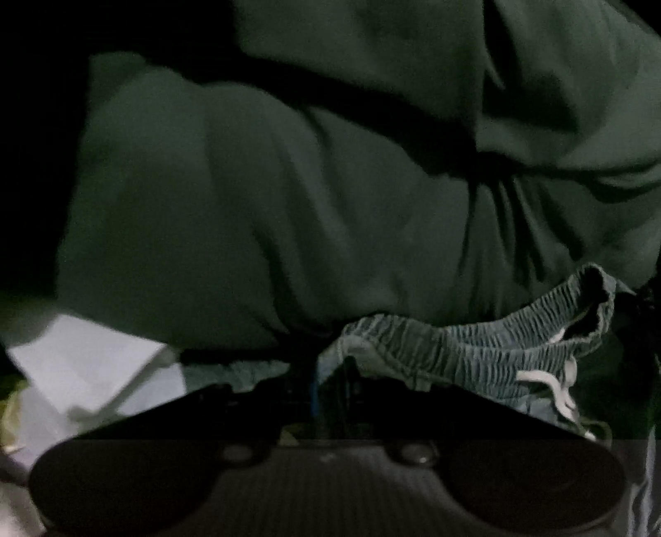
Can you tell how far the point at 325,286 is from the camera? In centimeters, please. 19.0 cm.
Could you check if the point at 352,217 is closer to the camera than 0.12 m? No.
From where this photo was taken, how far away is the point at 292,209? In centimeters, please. 15.6 cm.
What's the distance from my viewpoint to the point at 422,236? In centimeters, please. 18.9 cm.
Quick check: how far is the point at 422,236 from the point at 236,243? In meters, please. 0.115 m.
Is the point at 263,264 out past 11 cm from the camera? Yes.
